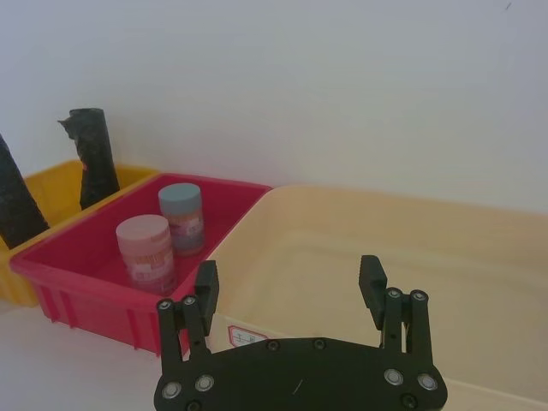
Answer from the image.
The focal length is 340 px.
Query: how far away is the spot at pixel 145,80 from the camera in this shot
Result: About 45.0 centimeters
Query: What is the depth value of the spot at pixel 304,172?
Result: About 43.5 centimeters
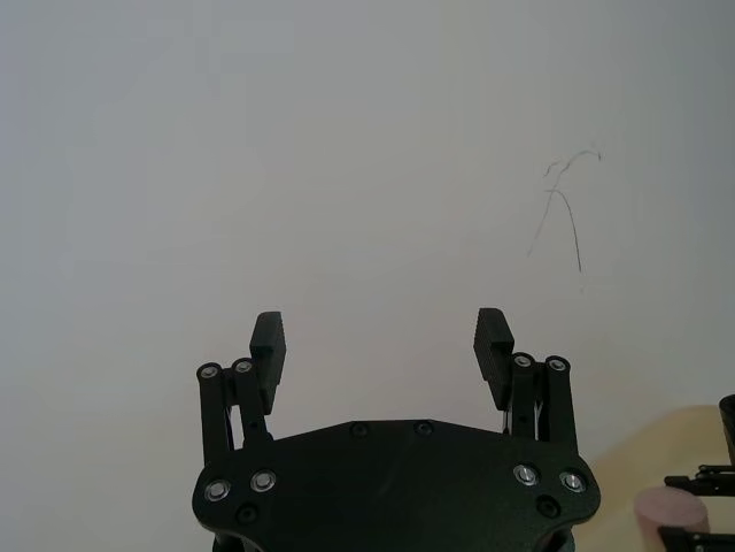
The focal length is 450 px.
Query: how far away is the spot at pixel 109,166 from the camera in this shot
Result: About 38.0 centimeters
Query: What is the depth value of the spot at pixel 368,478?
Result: About 11.6 centimeters
